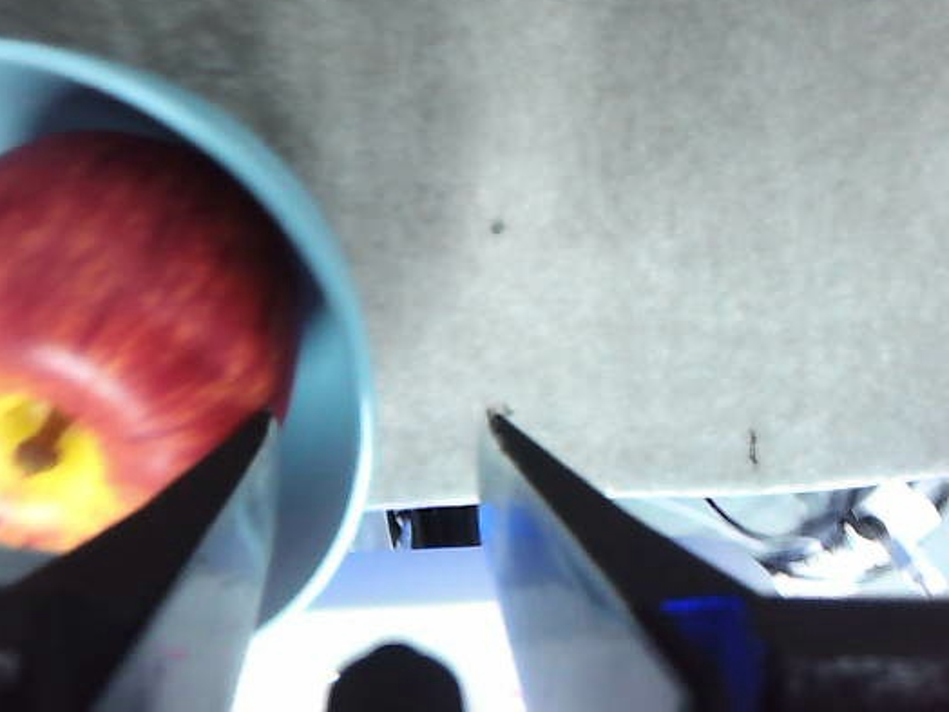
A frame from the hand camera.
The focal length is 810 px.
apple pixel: (64, 352)
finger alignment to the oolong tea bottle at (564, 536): oolong tea bottle not visible
